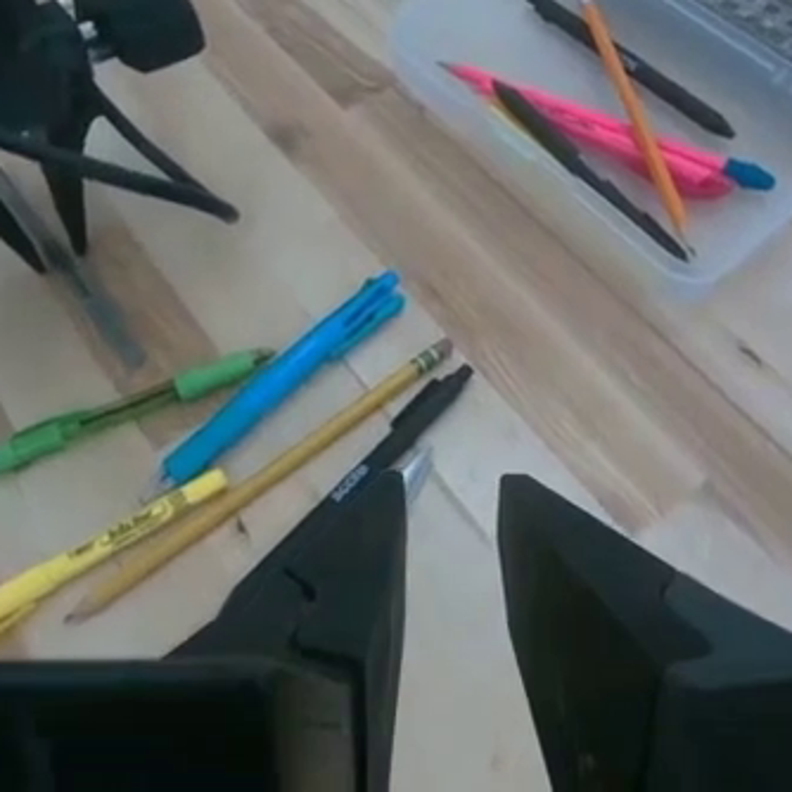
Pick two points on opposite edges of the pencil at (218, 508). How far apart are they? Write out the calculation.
Actual size ≈ 19.2 cm
Edge pixels: (66, 619), (449, 342)
Apparent size = √((449 − 66)² + (619 − 342)²) = 473 px
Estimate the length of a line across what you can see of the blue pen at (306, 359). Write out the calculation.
Actual size ≈ 13.1 cm
Edge pixels: (164, 476), (397, 285)
Apparent size = √((397 − 164)² + (476 − 285)²) = 301 px
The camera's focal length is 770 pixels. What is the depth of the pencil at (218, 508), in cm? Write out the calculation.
Distance from the camera = focal length × actual size / apparent size = 770 × 19.2 / 473 = 31.3 cm
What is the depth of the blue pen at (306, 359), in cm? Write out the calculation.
Distance from the camera = focal length × actual size / apparent size = 770 × 13.1 / 301 = 33.5 cm
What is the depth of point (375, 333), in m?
0.352
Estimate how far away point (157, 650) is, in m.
0.288
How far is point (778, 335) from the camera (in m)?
0.348
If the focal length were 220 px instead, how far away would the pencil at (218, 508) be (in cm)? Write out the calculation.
Distance from the camera = focal length × actual size / apparent size = 220 × 19.2 / 473 = 8.9 cm
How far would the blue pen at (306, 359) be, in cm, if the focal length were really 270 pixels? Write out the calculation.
Distance from the camera = focal length × actual size / apparent size = 270 × 13.1 / 301 = 11.8 cm
